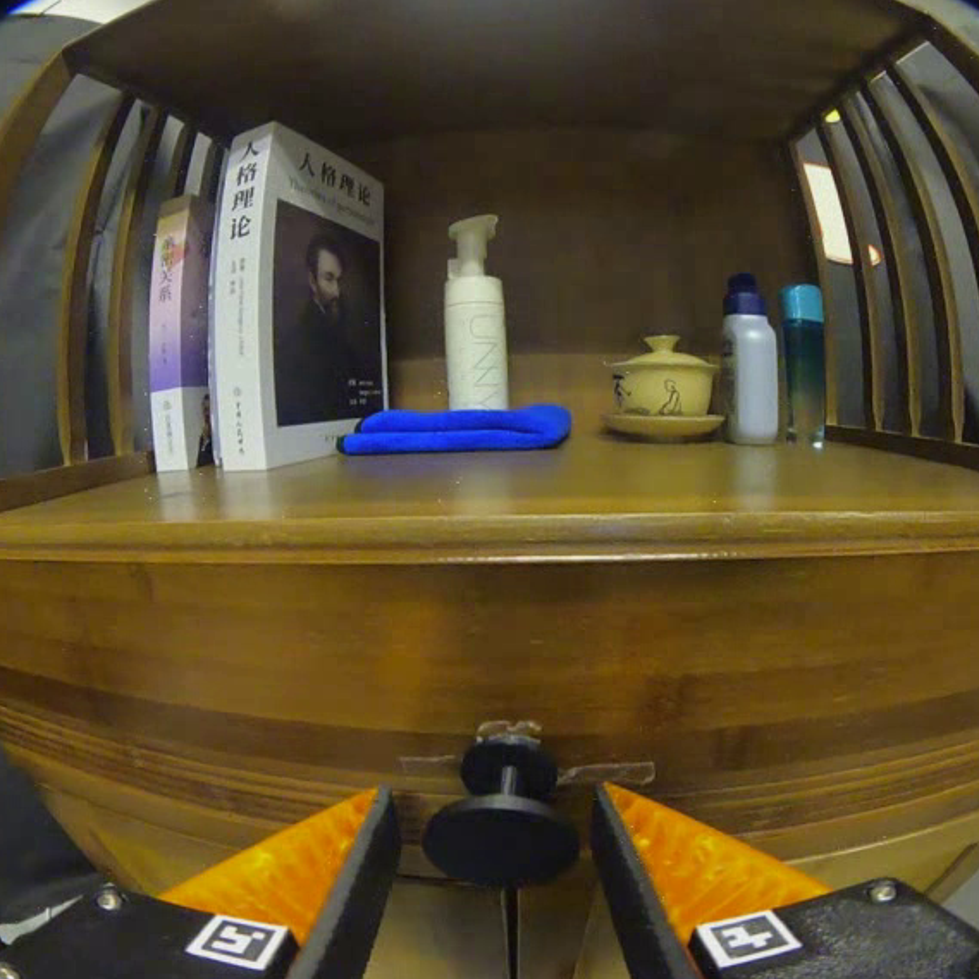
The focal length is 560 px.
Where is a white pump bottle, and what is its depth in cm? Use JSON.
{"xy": [470, 289], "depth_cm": 35.4}
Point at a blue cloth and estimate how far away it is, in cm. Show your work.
Location: (401, 427)
Endpoints: (349, 433), (569, 426)
Size in pixels = √((569 − 349)² + (433 − 426)²) = 220 px
Physical size ≈ 13.9 cm
Distance from the camera = focal length × physical size / size in pixels = 560 × 13.9 / 220 = 35.4 cm
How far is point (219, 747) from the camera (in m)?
0.159
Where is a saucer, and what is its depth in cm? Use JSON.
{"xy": [677, 427], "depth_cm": 34.5}
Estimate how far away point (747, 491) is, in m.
0.166
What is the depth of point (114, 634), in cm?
15.3
